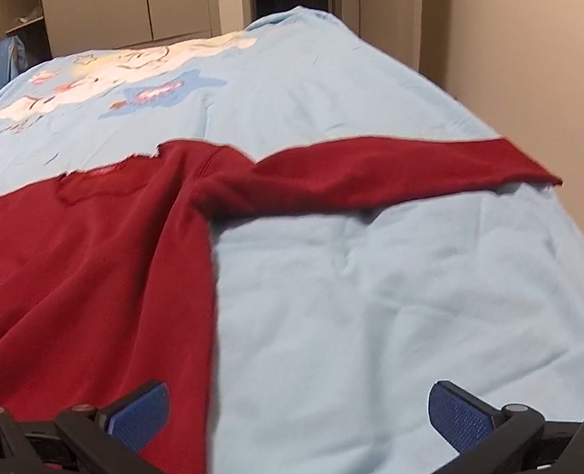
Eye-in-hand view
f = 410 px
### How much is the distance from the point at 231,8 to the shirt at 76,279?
Approximately 109.4 inches.

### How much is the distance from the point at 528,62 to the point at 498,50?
Approximately 10.4 inches.

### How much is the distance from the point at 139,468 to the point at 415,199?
Approximately 14.9 inches.

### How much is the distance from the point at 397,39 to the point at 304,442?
Approximately 96.9 inches.

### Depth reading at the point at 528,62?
Somewhere near 58.8 inches.

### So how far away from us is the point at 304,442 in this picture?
That's 8.6 inches.

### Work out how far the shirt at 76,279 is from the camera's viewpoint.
That's 12.1 inches.

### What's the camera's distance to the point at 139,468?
It's 2.4 inches away.

